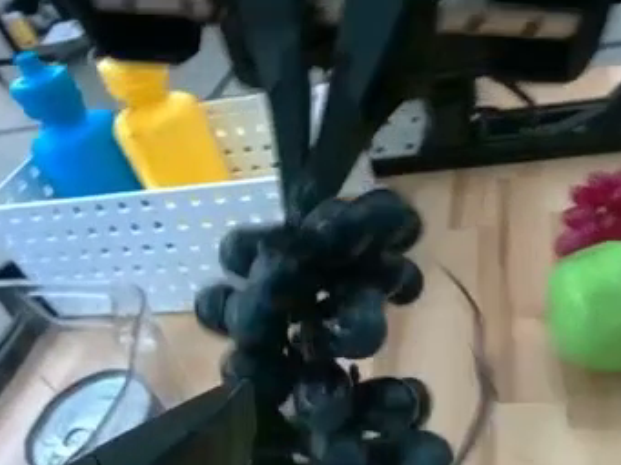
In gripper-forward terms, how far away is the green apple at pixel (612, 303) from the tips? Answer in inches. 8.6 inches
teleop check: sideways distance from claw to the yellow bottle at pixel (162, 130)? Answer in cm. left: 19.5 centimeters
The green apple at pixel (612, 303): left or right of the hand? right
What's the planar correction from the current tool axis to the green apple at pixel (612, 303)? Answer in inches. right: 4.5 inches; down: 2.5 inches
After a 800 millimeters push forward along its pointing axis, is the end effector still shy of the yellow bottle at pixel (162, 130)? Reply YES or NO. NO
